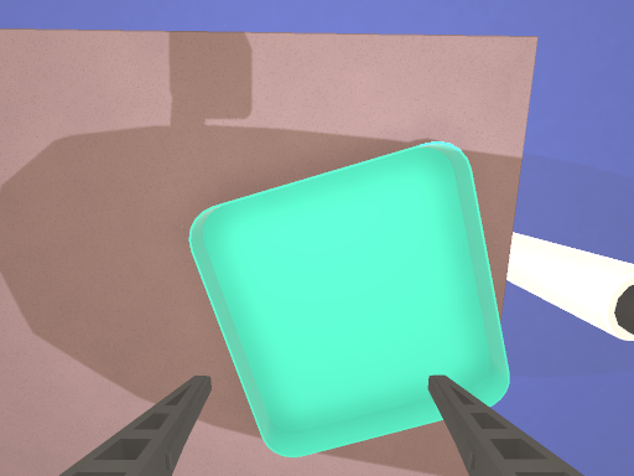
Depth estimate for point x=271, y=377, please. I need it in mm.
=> ~385 mm.
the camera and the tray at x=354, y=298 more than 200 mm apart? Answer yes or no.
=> Yes.
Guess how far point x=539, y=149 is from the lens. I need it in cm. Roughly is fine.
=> ~124 cm.
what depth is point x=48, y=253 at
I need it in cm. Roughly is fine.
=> ~35 cm.
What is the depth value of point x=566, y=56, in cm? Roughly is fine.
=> ~117 cm.
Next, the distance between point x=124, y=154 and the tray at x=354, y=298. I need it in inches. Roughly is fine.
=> ~12 in.
